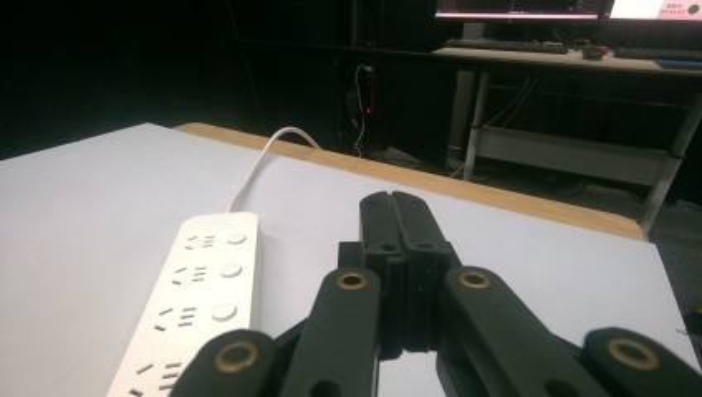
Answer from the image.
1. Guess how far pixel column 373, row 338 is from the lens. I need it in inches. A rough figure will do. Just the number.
2
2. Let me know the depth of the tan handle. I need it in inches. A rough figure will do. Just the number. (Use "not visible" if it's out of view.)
not visible
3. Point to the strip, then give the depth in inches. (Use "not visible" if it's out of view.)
column 194, row 290, 10 inches
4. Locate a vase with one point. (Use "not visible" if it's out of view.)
not visible
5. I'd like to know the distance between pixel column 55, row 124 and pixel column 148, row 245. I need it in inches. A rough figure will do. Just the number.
36
